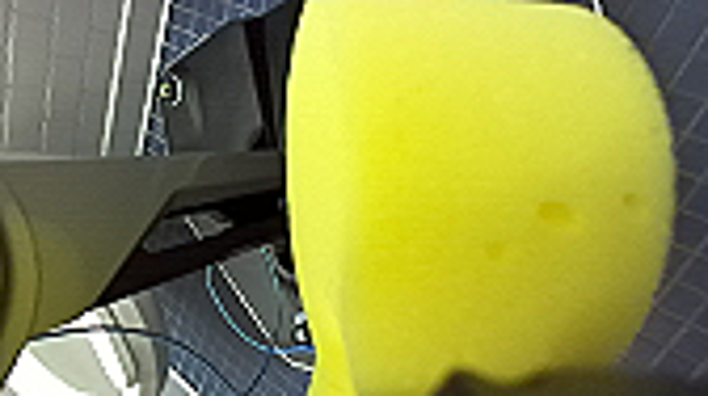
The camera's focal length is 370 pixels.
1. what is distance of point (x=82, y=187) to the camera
177 millimeters
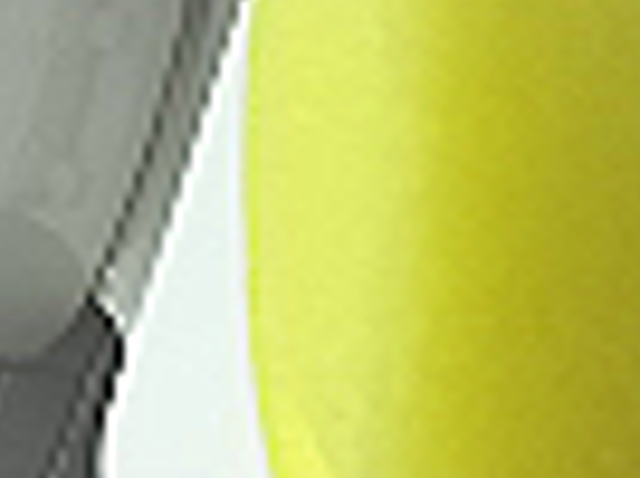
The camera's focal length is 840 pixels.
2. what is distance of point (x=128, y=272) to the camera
500 millimeters
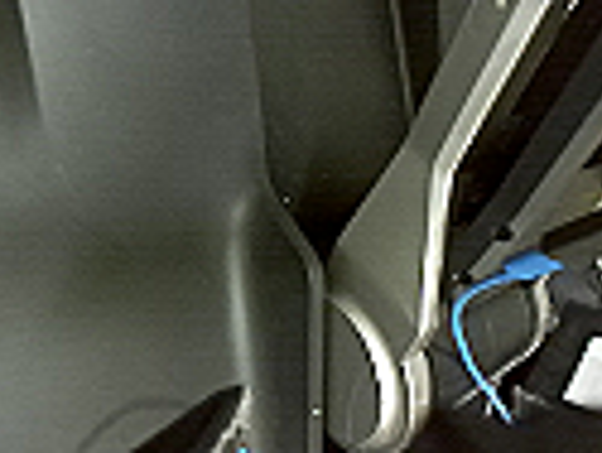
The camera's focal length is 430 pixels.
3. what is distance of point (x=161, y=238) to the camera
242 millimeters
